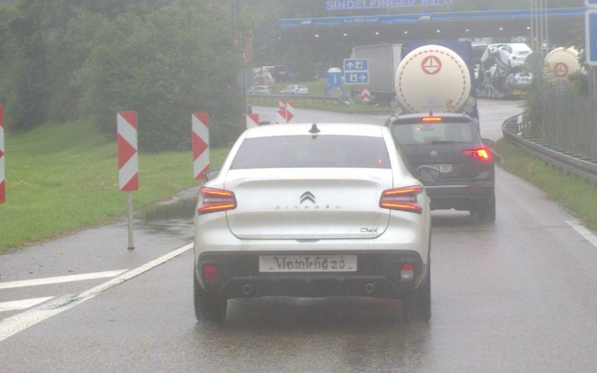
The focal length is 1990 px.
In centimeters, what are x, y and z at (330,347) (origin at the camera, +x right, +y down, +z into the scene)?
(22, 110, 1369)

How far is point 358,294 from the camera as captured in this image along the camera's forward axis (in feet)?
45.1

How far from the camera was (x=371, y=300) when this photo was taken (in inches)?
543

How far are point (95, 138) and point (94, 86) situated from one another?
0.53m

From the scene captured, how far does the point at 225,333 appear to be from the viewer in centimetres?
1380

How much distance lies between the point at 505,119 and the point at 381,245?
4098cm

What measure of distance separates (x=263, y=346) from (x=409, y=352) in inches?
40.0

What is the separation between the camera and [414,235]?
45.4ft

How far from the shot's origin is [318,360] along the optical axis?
13.7 m

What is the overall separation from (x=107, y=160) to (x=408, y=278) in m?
11.7

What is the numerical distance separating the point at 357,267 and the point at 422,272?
472mm

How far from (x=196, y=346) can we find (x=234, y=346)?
0.94ft

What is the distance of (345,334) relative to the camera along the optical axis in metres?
13.8

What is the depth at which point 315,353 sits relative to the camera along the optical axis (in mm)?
13601

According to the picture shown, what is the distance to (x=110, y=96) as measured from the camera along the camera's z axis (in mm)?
25140

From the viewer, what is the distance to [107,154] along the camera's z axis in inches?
989

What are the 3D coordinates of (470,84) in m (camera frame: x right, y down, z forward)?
(4.69, -2.78, 54.22)

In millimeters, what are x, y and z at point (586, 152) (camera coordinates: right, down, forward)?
(6249, -740, 42936)
